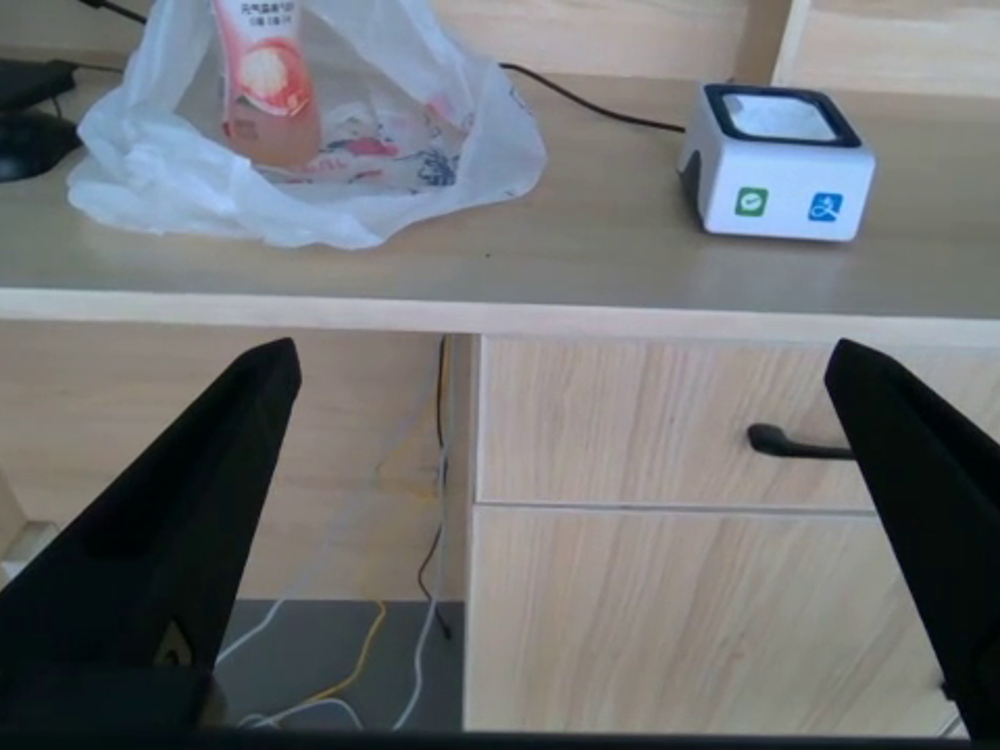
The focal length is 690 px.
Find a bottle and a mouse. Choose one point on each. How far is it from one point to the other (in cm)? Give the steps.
Bottle: at (271, 113), depth ≈ 44.9 cm
Mouse: at (15, 142), depth ≈ 44.4 cm
Gap in the image plane ≈ 16.8 cm
Depth gap = 44.9 − 44.4 = 0.5 cm
Straight-line distance = √(gap in the image plane² + depth gap²) = √(16.8² + 0.5²) = 16.8 cm
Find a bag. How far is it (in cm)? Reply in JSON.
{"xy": [432, 153], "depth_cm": 50.1}
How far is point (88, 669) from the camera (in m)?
0.063
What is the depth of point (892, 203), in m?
0.484
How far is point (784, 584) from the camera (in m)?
0.481
